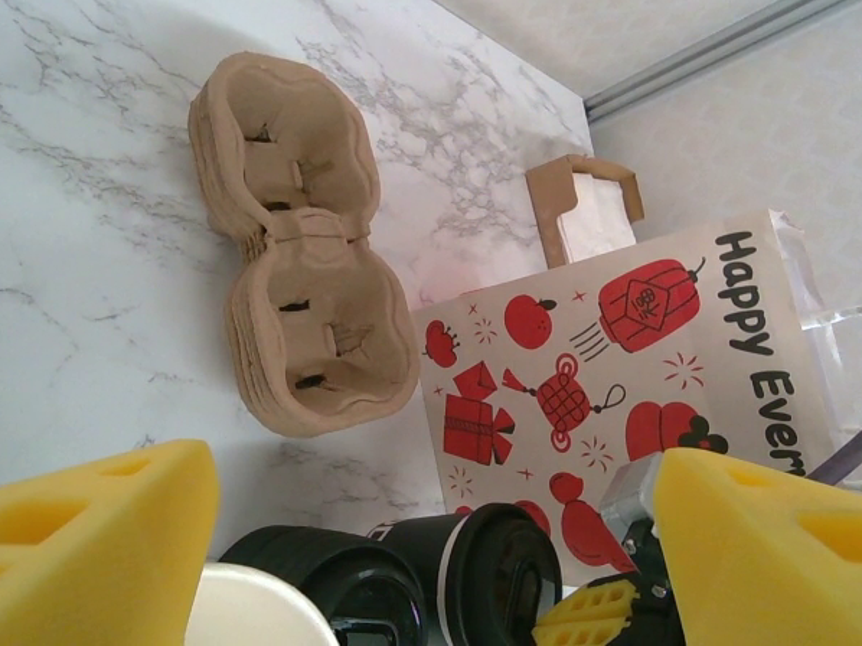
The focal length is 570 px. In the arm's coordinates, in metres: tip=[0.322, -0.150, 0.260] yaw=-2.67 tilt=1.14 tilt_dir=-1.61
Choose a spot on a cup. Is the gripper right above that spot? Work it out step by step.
Cup: pixel (513, 574)
Going straight down, the gripper lands at: (35, 503)
Error right in the image ≈ 0.197 m
Error up in the image ≈ -0.029 m
Image right, in the arm's axes = (cos(yaw), sin(yaw)) = (cos(-2.67), sin(-2.67)) = (-0.891, -0.454)
Image up, in the arm's axes = (-sin(yaw), cos(yaw)) = (0.454, -0.891)
Move = error right × image right + error up × image up = 0.197 × (-0.891, -0.454) + (-0.029) × (0.454, -0.891) = (-0.189, -0.064) m
Goal = tip + move = (0.322, -0.150) + (-0.189, -0.064) = (0.133, -0.214) m
Distance to move = √((-0.189)² + (-0.064)²) = 0.200 m
Lined up (within 0.02 m)? 0.200 ≥ 0.02, so no
